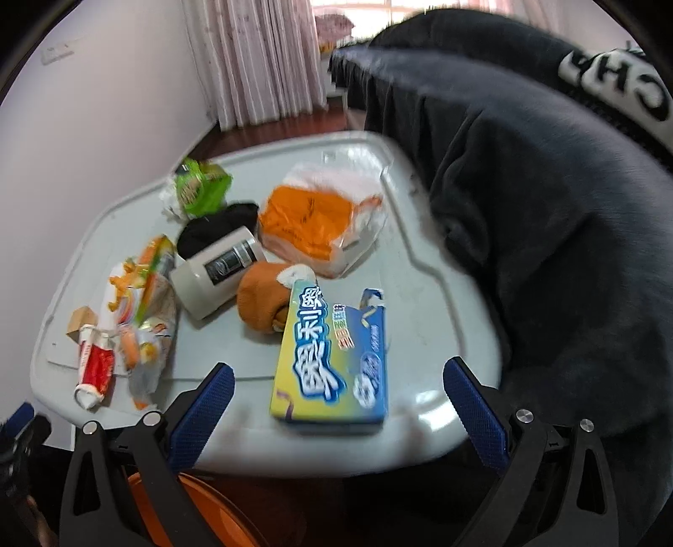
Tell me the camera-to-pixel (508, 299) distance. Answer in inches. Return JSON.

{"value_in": 6.8}

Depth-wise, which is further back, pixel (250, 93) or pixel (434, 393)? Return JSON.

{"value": "pixel (250, 93)"}

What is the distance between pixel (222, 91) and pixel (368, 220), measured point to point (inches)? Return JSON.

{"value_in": 77.9}

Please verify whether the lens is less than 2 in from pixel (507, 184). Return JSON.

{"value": false}

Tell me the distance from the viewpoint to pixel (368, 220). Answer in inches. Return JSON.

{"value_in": 8.2}

